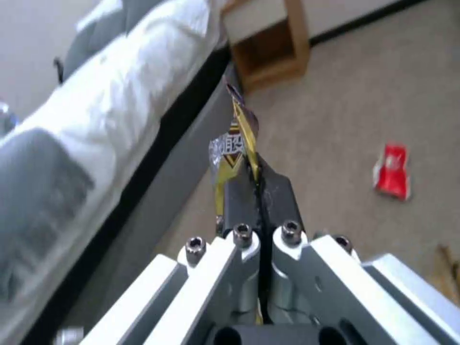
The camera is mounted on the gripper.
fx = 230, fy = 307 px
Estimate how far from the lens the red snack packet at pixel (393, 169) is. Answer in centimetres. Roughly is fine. Approximately 68 cm.
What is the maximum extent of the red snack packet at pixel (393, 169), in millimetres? Around 145 mm long.
